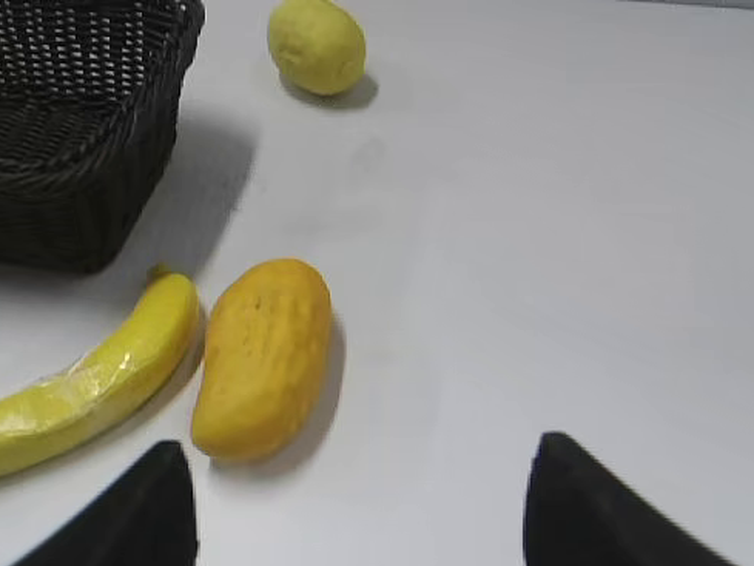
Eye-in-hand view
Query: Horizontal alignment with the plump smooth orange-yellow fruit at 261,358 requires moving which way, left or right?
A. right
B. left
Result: B. left
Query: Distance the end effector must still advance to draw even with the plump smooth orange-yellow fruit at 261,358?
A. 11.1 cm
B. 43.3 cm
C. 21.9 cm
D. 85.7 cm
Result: C. 21.9 cm
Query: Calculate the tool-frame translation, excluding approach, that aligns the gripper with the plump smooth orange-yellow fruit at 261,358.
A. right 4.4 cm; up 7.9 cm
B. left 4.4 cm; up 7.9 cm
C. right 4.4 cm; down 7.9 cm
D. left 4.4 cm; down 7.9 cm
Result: D. left 4.4 cm; down 7.9 cm
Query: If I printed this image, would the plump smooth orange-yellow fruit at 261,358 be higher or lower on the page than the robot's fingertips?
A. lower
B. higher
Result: B. higher
